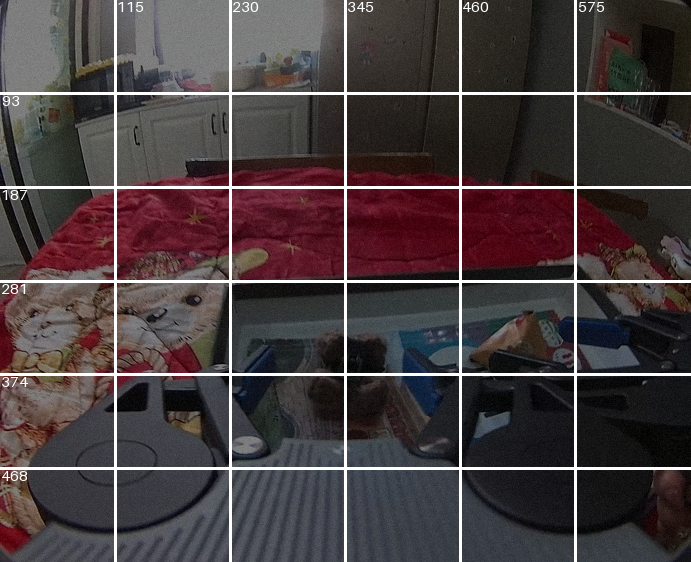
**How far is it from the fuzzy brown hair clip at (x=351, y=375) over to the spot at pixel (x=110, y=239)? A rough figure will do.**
333 millimetres

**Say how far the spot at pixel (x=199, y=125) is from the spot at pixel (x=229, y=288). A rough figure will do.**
1525 millimetres

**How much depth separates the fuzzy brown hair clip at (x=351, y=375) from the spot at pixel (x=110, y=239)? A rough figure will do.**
147 millimetres

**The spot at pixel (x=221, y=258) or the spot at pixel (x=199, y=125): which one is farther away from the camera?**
the spot at pixel (x=199, y=125)

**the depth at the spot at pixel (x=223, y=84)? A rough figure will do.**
1353 millimetres

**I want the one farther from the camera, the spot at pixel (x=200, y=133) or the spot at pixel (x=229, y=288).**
the spot at pixel (x=200, y=133)

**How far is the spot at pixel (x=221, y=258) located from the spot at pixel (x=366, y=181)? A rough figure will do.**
234 millimetres

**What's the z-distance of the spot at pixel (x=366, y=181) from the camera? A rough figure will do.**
437 millimetres

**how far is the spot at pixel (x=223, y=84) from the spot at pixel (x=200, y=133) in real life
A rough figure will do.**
288 millimetres

